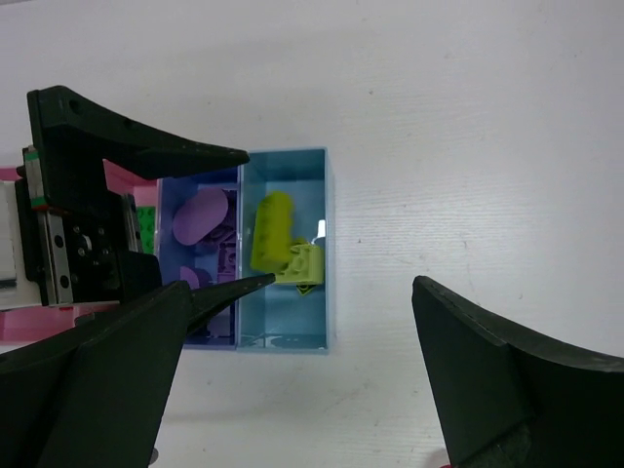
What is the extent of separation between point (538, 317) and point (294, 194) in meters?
0.254

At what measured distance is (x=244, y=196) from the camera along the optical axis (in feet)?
1.069

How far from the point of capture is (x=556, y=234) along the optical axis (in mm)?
351

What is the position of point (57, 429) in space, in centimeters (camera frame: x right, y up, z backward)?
(-4.9, -3.7, -7.3)

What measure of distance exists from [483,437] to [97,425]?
0.088 metres

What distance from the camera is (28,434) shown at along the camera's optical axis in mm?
66

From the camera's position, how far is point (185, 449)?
37.5 centimetres

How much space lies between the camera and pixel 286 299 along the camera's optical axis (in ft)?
1.235

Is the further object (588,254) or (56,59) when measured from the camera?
(56,59)

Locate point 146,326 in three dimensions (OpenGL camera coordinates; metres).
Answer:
(-0.049, -0.026, -0.111)

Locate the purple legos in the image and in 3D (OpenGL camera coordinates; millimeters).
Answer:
[200, 215], at (-100, 18, -339)

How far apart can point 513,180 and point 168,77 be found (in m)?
0.381

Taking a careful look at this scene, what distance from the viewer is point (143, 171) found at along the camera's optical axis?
253mm

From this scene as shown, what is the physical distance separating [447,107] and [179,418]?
0.407 meters

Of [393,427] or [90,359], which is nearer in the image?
[90,359]

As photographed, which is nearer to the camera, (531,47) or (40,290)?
(40,290)

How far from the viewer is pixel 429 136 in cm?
37.9

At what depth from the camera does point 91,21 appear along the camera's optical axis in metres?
0.455

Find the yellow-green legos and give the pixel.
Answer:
(271,229)
